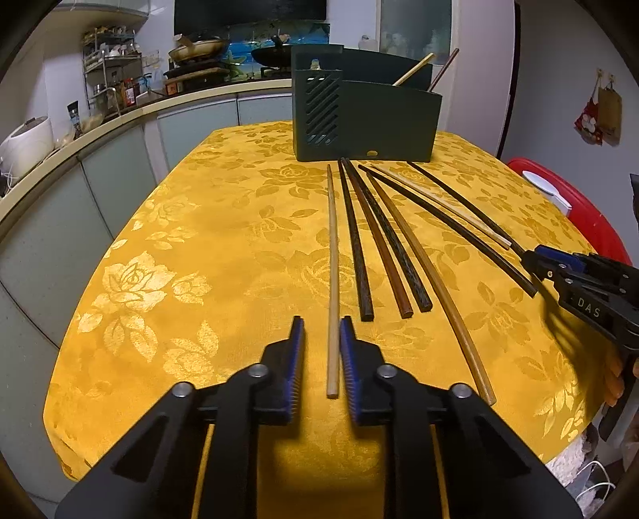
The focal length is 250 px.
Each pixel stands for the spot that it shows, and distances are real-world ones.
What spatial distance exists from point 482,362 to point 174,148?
3.881ft

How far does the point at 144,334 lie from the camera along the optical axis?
121 mm

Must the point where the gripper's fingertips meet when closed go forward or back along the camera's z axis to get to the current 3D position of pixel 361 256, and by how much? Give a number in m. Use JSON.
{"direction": "forward", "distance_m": 0.041}

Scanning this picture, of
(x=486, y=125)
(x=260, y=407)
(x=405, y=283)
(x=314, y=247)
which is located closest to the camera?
(x=260, y=407)

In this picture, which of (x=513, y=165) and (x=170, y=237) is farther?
(x=513, y=165)

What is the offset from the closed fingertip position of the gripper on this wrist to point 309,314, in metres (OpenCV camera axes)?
(-0.005, -0.007, 0.008)

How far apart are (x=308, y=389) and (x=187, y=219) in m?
0.190

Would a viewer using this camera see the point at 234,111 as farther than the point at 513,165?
Yes

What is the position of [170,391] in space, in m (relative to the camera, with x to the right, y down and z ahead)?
(-0.048, 0.040, 0.061)

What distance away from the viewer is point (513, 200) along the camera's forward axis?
0.270 m

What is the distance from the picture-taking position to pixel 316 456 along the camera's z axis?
0.273 ft

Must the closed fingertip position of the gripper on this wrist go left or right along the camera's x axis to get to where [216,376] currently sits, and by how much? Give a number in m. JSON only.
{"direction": "left", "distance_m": 0.052}

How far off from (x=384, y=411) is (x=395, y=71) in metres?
0.390

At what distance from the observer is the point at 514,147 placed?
146.4cm

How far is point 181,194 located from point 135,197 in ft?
2.631

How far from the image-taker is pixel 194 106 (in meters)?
0.750

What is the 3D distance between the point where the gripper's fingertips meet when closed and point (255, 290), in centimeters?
4.8

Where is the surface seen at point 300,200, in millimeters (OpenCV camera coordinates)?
(-18, -63, 232)

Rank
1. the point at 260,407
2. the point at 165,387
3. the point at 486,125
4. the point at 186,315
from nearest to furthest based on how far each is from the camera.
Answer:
the point at 260,407
the point at 165,387
the point at 186,315
the point at 486,125

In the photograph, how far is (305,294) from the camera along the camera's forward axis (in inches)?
5.89

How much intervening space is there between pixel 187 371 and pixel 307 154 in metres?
0.286

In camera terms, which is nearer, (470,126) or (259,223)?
(259,223)

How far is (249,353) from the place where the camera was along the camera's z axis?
12.0 cm

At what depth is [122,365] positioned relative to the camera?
103 millimetres

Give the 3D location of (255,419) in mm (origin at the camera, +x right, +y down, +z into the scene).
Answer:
(-18, 45, 60)

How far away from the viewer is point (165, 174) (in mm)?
927

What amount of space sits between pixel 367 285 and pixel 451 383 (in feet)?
0.256
